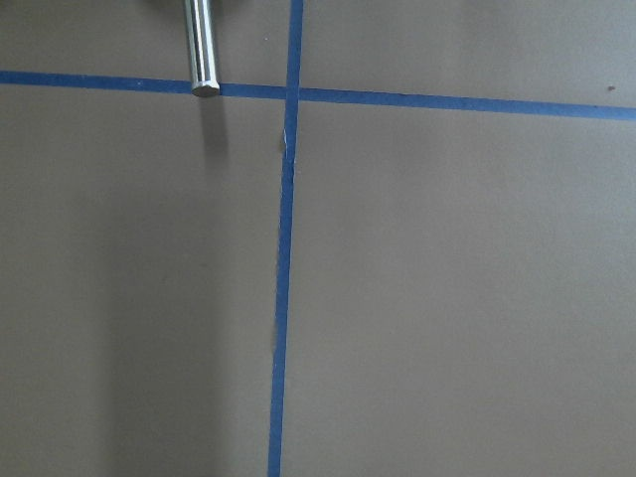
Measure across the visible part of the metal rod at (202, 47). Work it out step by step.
Actual span ≈ 1.6 cm
Opposite edges: (189, 49), (213, 46)
Span in the image = √((213 − 189)² + (49 − 46)²) = 24 px
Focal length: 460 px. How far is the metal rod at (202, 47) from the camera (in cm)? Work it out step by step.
Depth = focal length × actual span ÷ span in the image = 460 × 1.6 ÷ 24 = 30.7 cm
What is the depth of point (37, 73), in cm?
35.2
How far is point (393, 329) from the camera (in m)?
0.368
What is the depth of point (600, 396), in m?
0.376
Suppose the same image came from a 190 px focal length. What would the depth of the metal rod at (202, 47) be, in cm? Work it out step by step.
Depth = focal length × actual span ÷ span in the image = 190 × 1.6 ÷ 24 = 12.7 cm
